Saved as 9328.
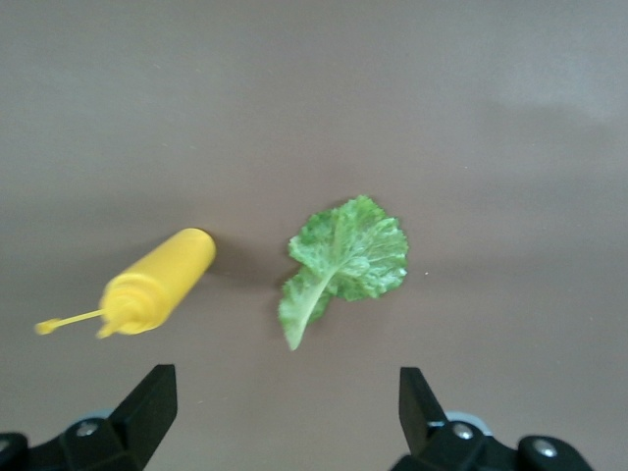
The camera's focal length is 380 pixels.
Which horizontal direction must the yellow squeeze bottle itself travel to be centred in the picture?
Right.
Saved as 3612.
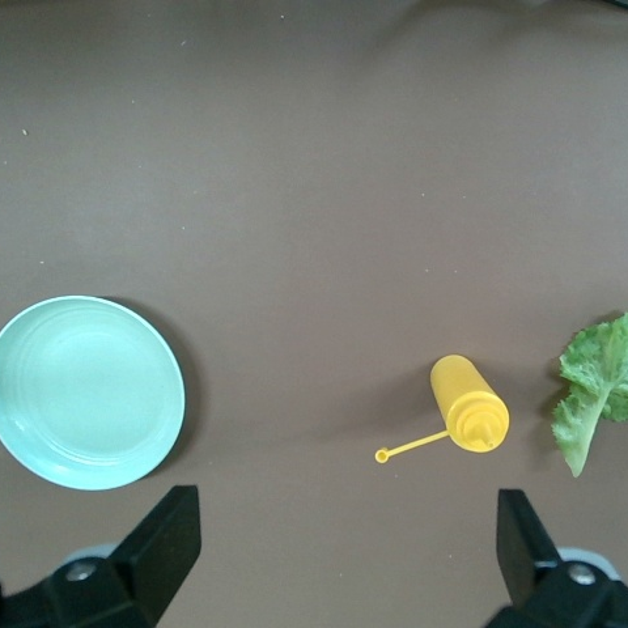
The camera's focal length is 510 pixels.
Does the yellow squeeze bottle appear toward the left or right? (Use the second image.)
Right.
